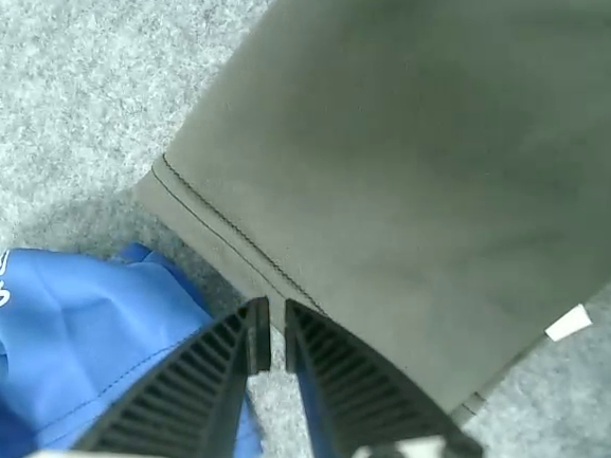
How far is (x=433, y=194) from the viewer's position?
181mm

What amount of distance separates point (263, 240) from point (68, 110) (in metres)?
0.11

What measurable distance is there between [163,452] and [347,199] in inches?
4.93

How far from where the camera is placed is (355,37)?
18.0 cm

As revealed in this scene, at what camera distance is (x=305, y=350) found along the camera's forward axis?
0.11 m

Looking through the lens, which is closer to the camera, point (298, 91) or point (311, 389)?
point (311, 389)

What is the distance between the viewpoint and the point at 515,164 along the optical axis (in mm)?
174

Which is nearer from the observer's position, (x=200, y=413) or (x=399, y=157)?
(x=200, y=413)

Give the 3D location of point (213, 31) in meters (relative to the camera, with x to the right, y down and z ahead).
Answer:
(-0.038, -0.081, 0.196)

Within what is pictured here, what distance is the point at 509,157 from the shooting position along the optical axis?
0.17 meters

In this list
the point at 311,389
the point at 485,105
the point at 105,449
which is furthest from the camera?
the point at 485,105

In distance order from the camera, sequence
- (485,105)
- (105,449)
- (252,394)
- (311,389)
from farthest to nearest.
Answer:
(252,394), (485,105), (311,389), (105,449)

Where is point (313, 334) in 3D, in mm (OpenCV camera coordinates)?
(2, 26, 115)

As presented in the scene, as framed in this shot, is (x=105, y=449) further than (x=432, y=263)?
No

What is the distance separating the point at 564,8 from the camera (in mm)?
163

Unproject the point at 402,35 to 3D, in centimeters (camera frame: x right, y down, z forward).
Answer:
(3.6, -7.1, 17.8)

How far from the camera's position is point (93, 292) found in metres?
0.17

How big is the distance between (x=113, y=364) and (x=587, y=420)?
0.578 ft

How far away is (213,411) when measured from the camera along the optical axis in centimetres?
8.9

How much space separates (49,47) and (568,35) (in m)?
0.21

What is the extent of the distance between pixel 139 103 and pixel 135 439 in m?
0.16

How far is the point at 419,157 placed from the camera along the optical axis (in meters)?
0.18

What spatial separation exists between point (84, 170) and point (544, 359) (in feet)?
0.68
